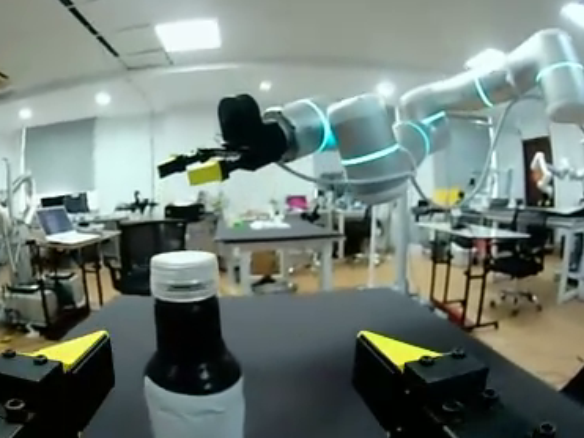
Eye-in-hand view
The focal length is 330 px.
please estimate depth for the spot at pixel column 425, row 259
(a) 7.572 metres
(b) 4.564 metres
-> b
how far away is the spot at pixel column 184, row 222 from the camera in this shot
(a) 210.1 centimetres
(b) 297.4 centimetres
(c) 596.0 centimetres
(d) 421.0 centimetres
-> a
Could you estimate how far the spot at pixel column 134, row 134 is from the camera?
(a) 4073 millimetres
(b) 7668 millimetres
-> a
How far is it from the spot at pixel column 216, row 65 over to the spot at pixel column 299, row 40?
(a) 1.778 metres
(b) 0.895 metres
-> b
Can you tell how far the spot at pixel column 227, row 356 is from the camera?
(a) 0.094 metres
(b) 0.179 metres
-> b
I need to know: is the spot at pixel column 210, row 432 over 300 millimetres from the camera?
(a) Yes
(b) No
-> b
